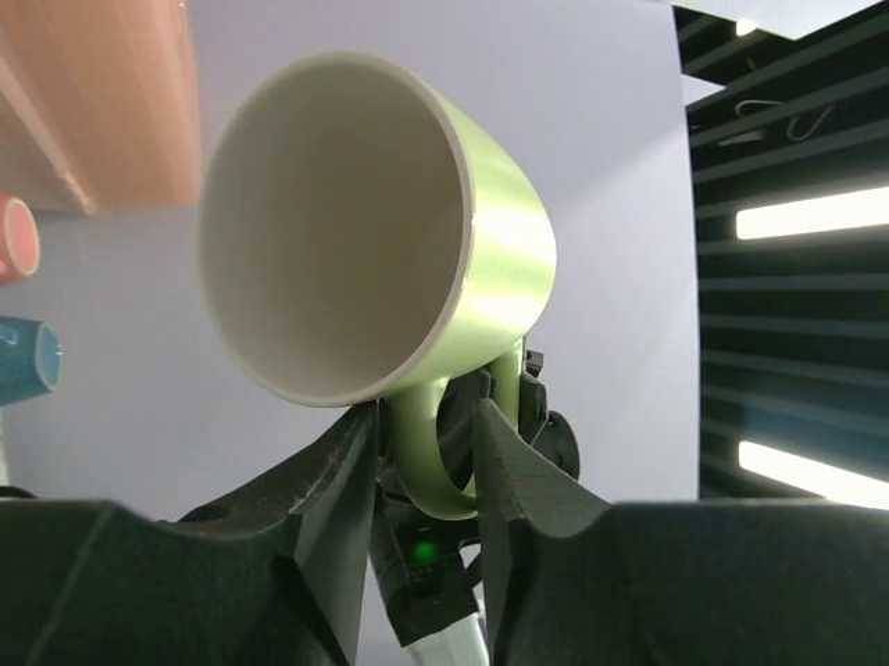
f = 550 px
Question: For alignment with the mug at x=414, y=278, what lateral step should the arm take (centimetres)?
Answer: 0.5 centimeters to the left

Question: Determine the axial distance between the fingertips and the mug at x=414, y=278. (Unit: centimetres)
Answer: 5.9 centimeters

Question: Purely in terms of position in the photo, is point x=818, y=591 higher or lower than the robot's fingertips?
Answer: lower

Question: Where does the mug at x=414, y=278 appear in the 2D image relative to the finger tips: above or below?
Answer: above

